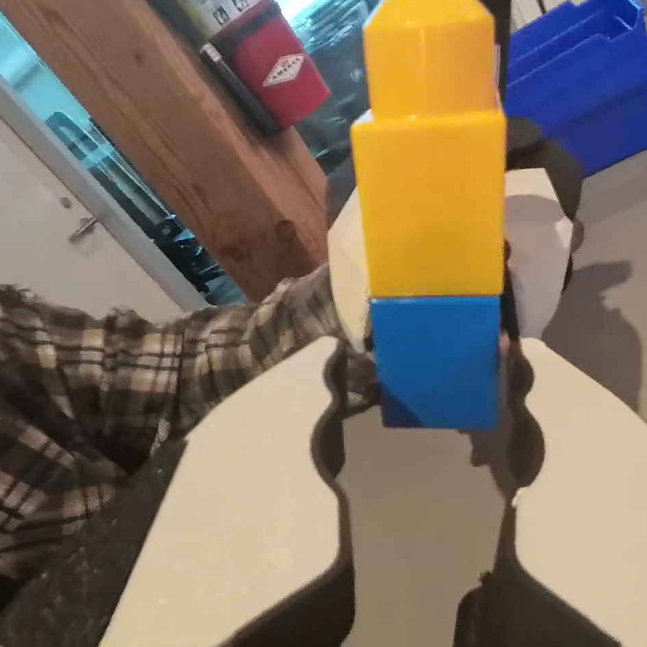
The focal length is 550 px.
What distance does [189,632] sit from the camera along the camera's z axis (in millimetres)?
64

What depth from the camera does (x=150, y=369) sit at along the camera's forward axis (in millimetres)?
452

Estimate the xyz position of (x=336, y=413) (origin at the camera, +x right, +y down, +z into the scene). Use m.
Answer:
(0.003, 0.017, 0.103)

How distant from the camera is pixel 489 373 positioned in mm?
132

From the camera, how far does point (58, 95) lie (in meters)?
4.64

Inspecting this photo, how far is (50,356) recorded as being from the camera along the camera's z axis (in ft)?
1.43

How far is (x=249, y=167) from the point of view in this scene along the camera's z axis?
2.750 feet

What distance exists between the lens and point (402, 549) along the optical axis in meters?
0.27

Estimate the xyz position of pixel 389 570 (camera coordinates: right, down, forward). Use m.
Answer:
(0.034, 0.125, 0.262)

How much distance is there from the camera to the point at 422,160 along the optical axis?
4.65 inches

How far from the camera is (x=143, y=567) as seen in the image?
73 mm
